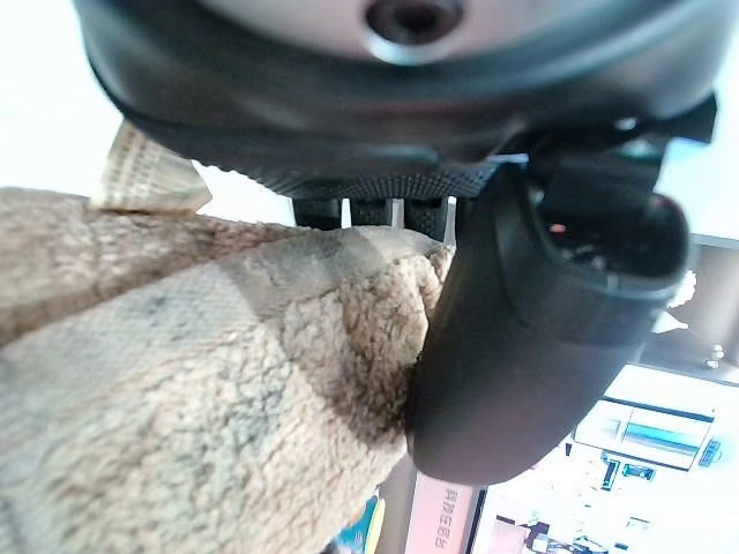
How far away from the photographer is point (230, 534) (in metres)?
0.07

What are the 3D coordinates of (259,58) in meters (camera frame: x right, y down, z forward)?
(-0.018, -0.032, 0.047)

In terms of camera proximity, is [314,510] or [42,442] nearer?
[42,442]

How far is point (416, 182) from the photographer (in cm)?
7.6

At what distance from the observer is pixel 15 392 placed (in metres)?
0.05

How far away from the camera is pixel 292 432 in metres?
0.07

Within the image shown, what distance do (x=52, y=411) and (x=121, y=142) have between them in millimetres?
55

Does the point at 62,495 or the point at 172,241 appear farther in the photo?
the point at 172,241

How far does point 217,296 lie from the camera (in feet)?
0.22

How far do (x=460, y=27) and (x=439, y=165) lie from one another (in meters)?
0.02

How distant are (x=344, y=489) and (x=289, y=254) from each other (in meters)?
0.06

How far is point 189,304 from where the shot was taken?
6.6 cm

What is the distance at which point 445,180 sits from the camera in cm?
7.3

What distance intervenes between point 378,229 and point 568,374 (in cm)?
5.7

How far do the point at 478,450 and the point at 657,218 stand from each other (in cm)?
5.7

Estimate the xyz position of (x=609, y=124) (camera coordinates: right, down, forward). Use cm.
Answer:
(3.2, -2.4, 5.0)

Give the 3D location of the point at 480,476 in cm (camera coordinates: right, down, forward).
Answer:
(2.2, 4.4, 8.3)

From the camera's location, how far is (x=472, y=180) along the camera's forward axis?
70mm

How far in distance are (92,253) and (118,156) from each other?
0.078 feet

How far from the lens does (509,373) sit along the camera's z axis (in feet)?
0.21

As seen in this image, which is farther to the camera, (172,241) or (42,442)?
(172,241)
